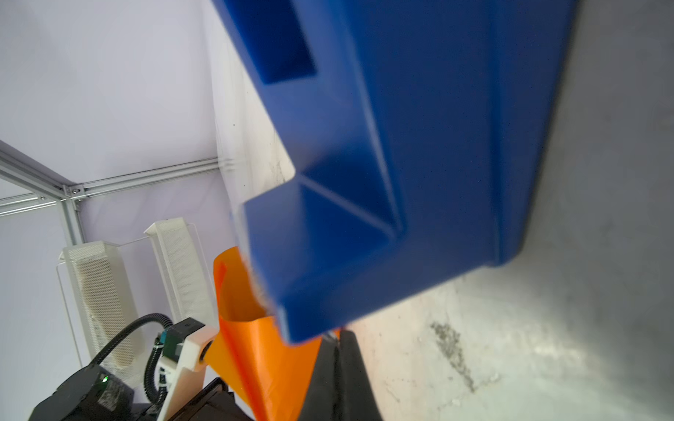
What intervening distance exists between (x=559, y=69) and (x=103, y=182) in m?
0.95

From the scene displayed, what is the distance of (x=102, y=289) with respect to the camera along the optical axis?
572mm

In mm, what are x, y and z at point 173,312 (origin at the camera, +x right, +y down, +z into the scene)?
(-456, 264, 697)

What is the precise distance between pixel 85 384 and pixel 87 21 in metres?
0.40

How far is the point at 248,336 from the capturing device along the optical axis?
0.547ft

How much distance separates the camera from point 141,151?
24.75 inches

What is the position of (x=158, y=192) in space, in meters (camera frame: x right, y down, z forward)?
(-0.545, -0.052, 0.758)

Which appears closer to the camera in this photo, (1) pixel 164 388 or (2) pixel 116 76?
(1) pixel 164 388

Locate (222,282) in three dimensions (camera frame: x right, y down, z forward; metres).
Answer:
(-0.110, 0.065, 0.242)

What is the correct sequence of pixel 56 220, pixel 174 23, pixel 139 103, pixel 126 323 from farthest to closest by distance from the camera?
pixel 56 220
pixel 126 323
pixel 139 103
pixel 174 23

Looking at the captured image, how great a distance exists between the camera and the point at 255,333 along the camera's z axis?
16.6 cm

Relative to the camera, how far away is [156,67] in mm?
409

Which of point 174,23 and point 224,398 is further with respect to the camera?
point 174,23

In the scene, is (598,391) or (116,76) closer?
(598,391)

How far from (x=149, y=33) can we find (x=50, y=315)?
27.14 inches

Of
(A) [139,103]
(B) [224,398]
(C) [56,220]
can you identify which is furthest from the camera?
(C) [56,220]

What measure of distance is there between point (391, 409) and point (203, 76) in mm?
548

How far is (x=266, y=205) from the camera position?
70 millimetres

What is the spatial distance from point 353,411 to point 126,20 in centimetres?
48.2

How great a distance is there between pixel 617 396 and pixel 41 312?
0.97 metres

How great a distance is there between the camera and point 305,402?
65mm

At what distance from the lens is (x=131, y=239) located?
0.71 metres

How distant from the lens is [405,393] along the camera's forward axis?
152mm
